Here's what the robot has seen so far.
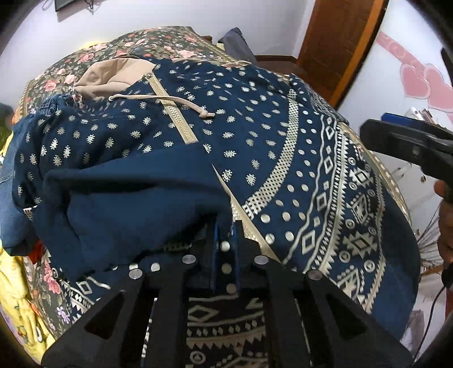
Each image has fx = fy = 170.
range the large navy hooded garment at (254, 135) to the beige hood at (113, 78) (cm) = 28.1
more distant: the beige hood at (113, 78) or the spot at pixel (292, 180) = beige hood at (113, 78)
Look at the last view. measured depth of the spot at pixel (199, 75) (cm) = 25.3
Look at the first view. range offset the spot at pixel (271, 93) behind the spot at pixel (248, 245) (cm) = 16.9
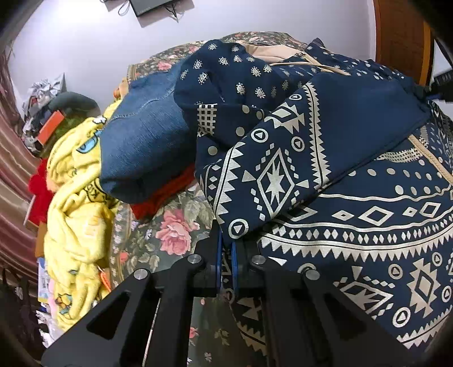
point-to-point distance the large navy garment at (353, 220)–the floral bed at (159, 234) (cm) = 18.6
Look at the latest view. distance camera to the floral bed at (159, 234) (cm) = 18.1
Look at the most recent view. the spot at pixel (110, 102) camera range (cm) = 116.7
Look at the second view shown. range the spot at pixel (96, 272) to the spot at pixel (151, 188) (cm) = 18.0
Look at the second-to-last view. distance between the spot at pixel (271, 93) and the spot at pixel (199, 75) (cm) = 12.4
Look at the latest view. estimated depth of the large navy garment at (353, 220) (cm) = 8.4
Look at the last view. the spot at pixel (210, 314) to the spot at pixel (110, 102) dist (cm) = 167.2
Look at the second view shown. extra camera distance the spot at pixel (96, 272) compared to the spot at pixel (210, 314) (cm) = 7.9
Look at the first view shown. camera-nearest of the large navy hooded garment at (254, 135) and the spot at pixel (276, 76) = large navy hooded garment at (254, 135)
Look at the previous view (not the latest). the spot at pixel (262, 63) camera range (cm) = 151.4
